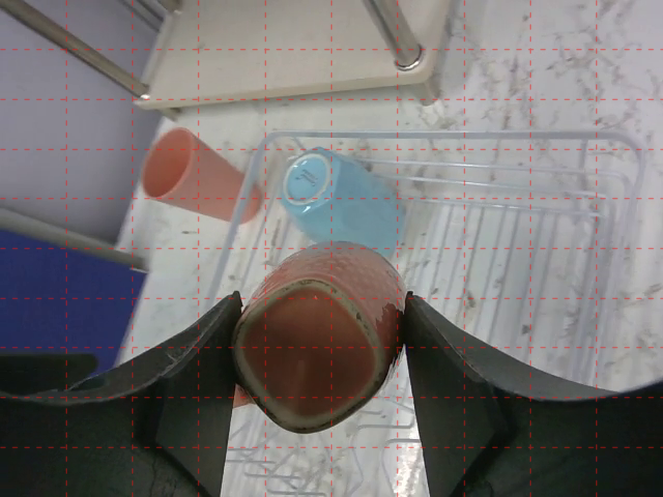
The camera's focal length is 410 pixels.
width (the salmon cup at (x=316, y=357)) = 6.7 centimeters
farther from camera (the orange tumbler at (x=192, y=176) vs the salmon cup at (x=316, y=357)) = the orange tumbler
